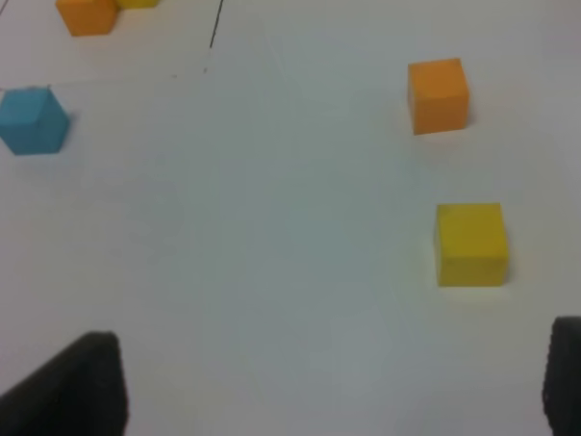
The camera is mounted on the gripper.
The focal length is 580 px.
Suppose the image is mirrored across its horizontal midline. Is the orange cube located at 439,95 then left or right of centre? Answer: Right
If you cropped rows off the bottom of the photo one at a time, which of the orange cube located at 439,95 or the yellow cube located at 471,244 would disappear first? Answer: The yellow cube
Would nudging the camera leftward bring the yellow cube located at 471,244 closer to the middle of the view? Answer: No
